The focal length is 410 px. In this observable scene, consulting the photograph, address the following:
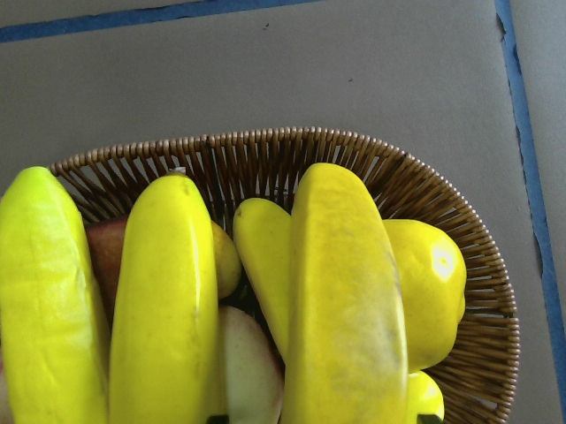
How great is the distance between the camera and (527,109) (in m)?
0.27

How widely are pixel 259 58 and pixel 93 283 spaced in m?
0.17

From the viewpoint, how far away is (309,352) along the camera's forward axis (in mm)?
128

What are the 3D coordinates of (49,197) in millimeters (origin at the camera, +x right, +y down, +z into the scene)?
(-101, -6, 176)

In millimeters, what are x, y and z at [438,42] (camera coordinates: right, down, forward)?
(102, -111, 270)

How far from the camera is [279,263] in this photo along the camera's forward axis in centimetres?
19.0

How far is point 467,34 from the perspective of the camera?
10.68 inches

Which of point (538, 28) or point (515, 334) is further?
point (538, 28)

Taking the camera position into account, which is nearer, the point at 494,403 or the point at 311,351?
the point at 311,351

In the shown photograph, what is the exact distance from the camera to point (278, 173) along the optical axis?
24.1 cm

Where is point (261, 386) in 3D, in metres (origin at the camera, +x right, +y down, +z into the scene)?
(-0.010, 0.081, 0.188)

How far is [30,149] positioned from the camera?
25.9 centimetres

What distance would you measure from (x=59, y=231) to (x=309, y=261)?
4.13 inches

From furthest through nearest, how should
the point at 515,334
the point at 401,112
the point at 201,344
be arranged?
1. the point at 401,112
2. the point at 515,334
3. the point at 201,344

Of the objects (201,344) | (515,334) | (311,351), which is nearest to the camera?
(311,351)

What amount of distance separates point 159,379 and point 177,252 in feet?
0.15

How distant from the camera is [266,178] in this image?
0.24 meters

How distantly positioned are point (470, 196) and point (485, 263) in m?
0.06

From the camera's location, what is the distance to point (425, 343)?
189mm

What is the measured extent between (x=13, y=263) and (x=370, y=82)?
22.2 centimetres

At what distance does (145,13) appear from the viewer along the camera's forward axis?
26.4cm

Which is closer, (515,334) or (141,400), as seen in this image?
(141,400)

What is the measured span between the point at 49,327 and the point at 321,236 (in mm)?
109
